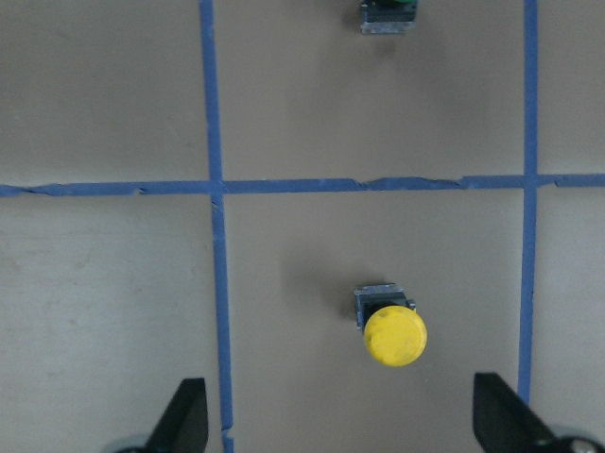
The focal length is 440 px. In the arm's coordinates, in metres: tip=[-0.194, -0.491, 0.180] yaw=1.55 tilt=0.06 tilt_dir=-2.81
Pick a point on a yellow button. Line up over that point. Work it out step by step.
Yellow button: pixel (395, 330)
Spot straight below the gripper: (325, 292)
Error right in the image: about 0.039 m
Error up in the image: about -0.007 m
Image right, in the arm's axes = (cos(yaw), sin(yaw)) = (cos(1.55), sin(1.55)) = (0.021, 1.000)
Image up, in the arm's axes = (-sin(yaw), cos(yaw)) = (-1.000, 0.021)
Move = error right * image right + error up * image up = 0.039 * (0.021, 1.000) + (-0.007) * (-1.000, 0.021) = (0.008, 0.039) m
Goal = tip + move = (-0.194, -0.491) + (0.008, 0.039) = (-0.186, -0.452) m
Distance to move = sqrt(0.008^2 + 0.039^2) = 0.040 m
Lined up already (within 0.02 m)? 0.040 >= 0.02, so no
